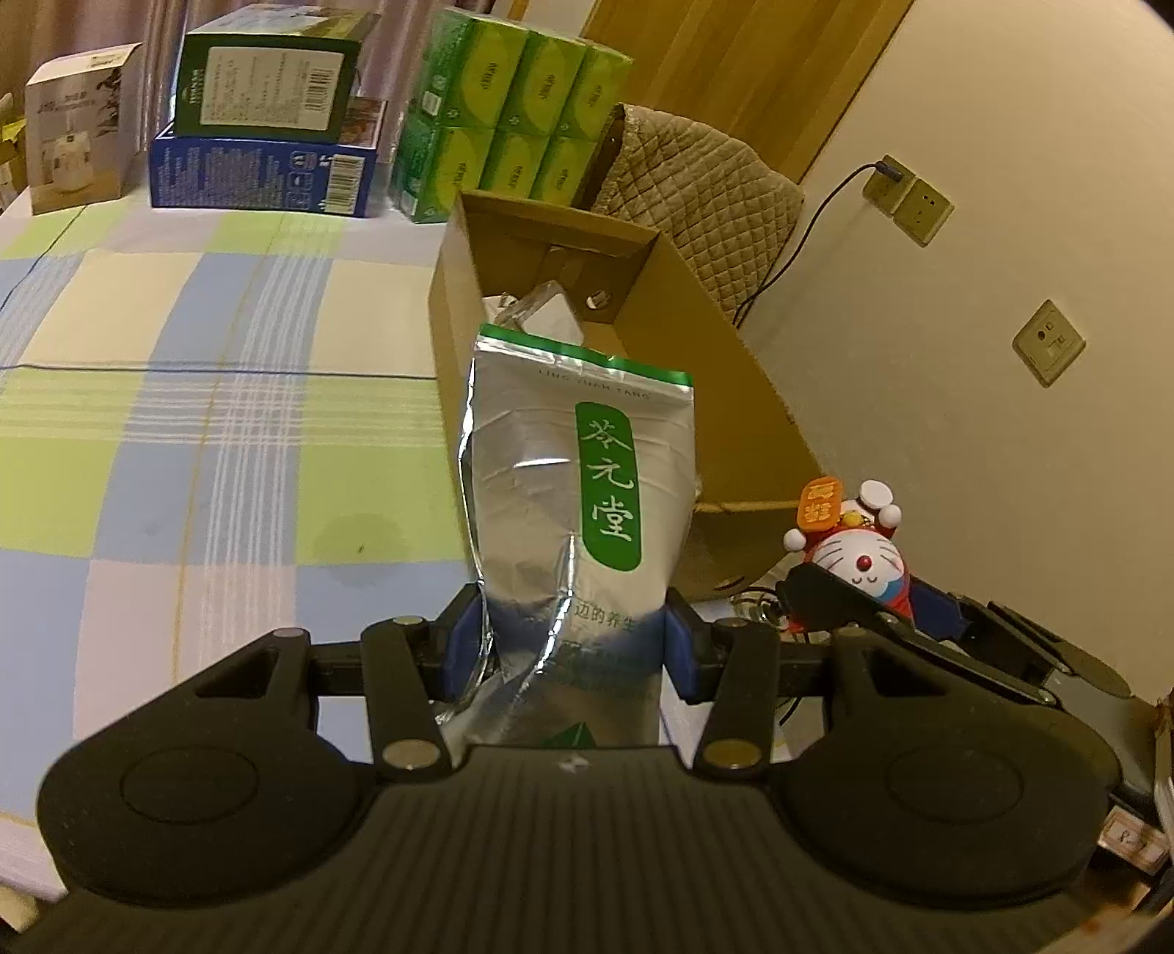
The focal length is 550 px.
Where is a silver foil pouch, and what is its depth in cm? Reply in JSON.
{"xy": [577, 442], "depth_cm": 15.7}
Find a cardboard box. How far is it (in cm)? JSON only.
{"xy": [266, 71], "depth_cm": 38.8}
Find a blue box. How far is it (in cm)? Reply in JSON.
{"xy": [193, 170], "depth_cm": 44.1}
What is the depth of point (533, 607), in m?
0.130
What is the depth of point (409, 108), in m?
0.538
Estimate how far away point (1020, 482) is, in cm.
56.5
